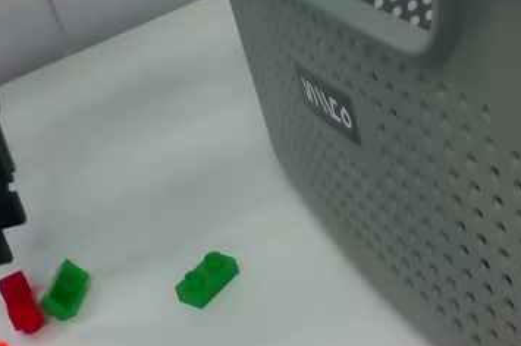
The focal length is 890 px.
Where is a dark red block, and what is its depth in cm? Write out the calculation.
Pixel: (19, 299)
Endpoints: (9, 274), (33, 333)
Span in the image = √((33 - 9)² + (333 - 274)²) = 64 px
Actual span ≈ 3.4 cm
Distance = focal length · actual span / span in the image = 890 · 3.4 / 64 = 47.3 cm
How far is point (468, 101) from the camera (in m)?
0.250
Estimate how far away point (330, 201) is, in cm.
41.5
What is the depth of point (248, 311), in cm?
42.9
